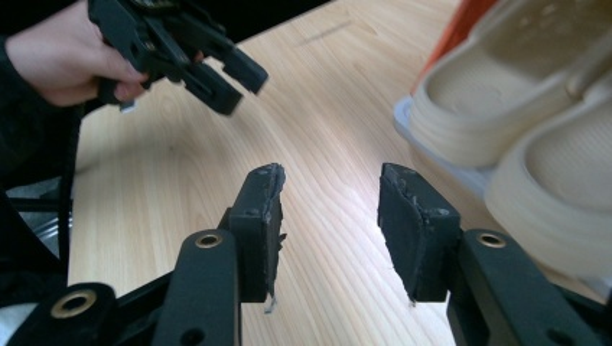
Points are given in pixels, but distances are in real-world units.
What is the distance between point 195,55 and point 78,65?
9.0cm

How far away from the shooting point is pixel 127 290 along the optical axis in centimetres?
25.4

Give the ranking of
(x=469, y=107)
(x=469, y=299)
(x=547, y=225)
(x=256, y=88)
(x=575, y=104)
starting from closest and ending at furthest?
(x=469, y=299) → (x=547, y=225) → (x=575, y=104) → (x=469, y=107) → (x=256, y=88)

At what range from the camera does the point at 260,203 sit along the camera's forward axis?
0.078 meters

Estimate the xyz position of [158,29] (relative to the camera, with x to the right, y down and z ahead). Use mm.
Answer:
(-105, -102, 223)

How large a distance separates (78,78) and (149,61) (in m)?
0.097

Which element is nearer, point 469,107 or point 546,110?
point 546,110

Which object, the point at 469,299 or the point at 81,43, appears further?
the point at 81,43

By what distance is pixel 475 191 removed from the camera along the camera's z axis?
237 millimetres

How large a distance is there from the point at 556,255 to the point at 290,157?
0.688 ft

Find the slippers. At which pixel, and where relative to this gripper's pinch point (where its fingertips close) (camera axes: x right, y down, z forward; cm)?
(533, 136), offset (12.6, -2.8, 7.1)

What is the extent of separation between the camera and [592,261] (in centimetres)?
16.2

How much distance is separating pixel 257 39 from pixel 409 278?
1.460ft

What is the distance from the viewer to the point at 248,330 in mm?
214

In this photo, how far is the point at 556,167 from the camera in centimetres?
19.2

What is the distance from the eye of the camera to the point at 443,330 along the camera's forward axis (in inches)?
7.48

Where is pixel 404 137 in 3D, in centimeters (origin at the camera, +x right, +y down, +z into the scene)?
(9.1, -3.2, 28.7)

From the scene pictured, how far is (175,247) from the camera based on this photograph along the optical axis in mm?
269
